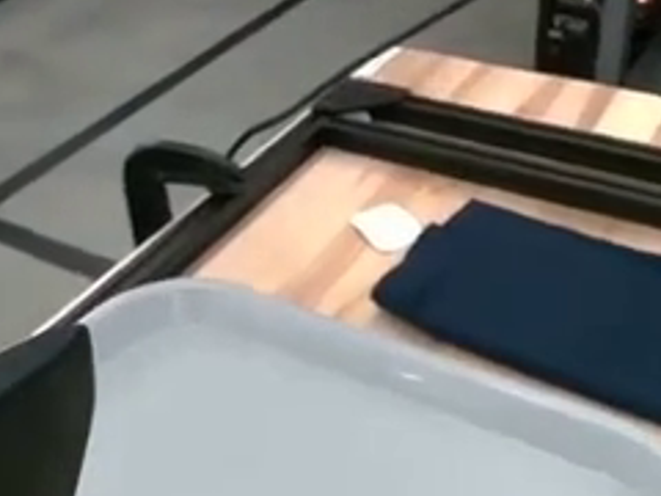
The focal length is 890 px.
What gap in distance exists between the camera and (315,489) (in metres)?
0.437

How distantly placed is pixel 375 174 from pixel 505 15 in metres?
2.306

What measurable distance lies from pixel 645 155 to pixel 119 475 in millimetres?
417

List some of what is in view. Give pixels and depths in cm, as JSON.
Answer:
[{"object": "dark navy napkin", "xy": [604, 312], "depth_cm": 51.3}]

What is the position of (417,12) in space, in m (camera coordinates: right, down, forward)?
(0.289, -0.783, 2.927)

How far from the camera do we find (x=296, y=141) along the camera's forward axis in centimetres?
68.1

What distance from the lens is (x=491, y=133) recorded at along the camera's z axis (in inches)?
26.64

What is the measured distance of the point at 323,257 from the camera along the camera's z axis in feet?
1.925

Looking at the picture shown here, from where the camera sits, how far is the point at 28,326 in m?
1.774

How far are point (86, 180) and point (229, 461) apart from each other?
73.19 inches

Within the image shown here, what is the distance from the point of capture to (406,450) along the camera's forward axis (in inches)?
17.79

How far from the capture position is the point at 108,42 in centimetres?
287.4

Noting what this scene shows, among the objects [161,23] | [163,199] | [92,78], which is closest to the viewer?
[163,199]

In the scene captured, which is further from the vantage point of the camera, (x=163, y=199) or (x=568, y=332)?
(x=163, y=199)

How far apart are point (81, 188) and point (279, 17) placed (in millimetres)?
1102

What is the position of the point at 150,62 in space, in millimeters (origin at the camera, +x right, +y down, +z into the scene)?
(-555, -575, 2739)

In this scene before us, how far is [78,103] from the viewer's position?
2.542 m
